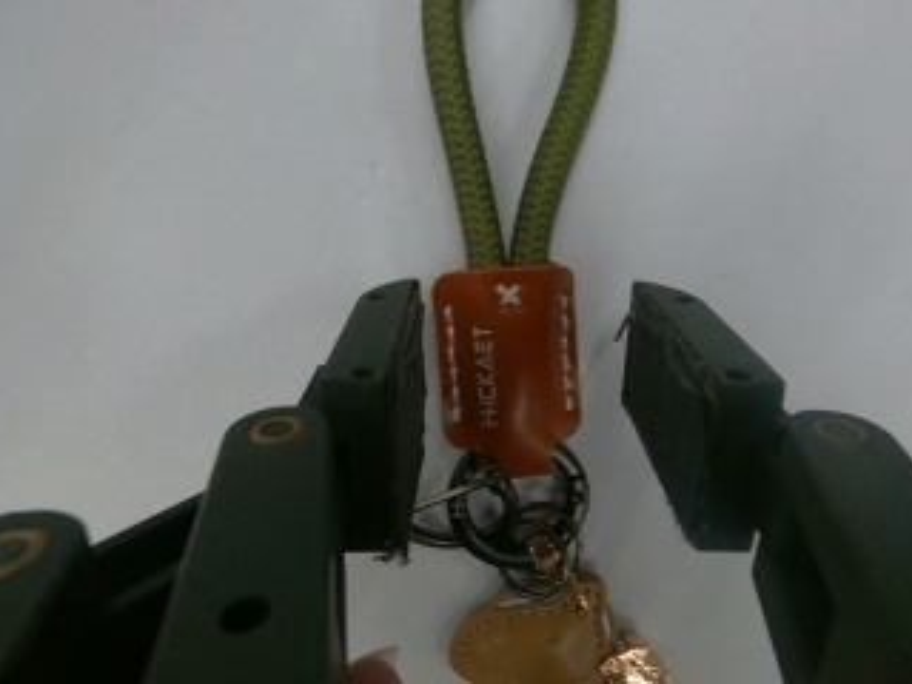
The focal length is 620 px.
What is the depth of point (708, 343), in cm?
8.2
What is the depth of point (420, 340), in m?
0.108
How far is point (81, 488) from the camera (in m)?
0.122
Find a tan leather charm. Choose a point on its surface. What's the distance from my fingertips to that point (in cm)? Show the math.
Where the fingertips would meet: at (514, 315), depth ≈ 10.8 cm
Tan leather charm: at (525, 642), depth ≈ 12.6 cm
Ahead = object depth - fingertip depth = 12.6 - 10.8 = 1.8 cm
Right of the fingertips ≈ 0.3 cm
Down from the fingertips ≈ 6.6 cm
Distance = sqrt(ahead^2 + right^2 + down^2) = sqrt(1.8^2 + 0.3^2 + 6.6^2) = 6.8 cm
